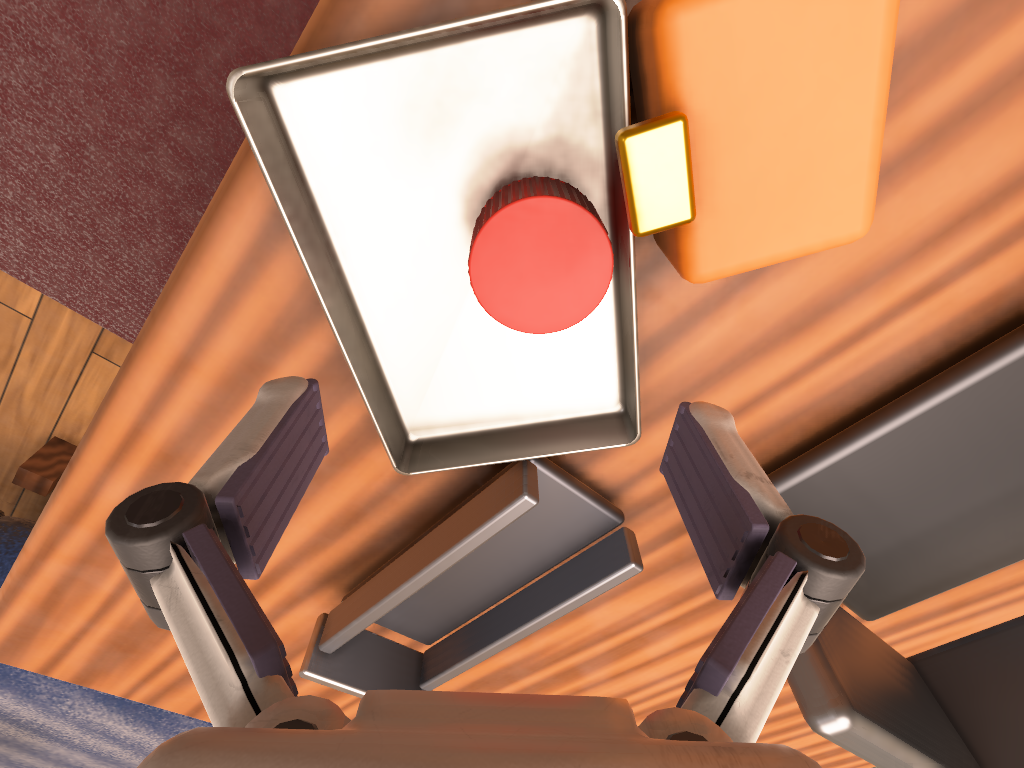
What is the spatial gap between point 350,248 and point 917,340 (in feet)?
0.989

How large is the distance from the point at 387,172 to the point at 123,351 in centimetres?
133.2

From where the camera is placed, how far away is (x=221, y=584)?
7.5 centimetres

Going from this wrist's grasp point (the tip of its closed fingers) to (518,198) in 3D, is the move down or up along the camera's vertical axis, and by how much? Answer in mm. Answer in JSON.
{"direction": "up", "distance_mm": 83}

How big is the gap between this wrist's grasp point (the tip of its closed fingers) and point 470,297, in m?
0.123

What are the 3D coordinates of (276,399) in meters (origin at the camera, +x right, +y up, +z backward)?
(-0.056, -0.004, -0.116)

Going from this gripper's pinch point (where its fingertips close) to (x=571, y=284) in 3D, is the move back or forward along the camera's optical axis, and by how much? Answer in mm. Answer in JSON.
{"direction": "forward", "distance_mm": 68}

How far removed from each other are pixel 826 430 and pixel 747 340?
93 mm

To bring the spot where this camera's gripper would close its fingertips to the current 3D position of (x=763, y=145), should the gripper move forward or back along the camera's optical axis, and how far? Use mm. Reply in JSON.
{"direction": "forward", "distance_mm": 22}

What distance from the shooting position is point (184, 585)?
80mm

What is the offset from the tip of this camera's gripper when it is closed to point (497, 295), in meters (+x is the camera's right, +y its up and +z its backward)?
(-0.003, 0.049, -0.071)

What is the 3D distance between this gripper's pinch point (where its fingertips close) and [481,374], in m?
0.137

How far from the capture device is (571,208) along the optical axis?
0.186m

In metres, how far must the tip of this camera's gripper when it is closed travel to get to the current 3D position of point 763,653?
0.081

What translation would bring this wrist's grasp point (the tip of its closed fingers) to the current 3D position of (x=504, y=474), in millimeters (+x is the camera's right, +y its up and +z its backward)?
(-1, -42, -151)

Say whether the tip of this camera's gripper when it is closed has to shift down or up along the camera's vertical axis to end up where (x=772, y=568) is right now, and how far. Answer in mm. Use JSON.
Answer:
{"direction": "down", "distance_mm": 21}

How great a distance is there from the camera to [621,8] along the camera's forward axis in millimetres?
157

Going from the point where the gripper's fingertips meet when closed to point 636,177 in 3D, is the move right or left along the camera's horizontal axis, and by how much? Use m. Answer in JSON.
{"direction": "right", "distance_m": 0.044}

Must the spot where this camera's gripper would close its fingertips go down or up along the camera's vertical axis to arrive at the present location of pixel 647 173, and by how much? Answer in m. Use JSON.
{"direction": "up", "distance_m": 0.079}

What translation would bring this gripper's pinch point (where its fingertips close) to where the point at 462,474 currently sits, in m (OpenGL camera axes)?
(-0.029, -0.048, -0.184)
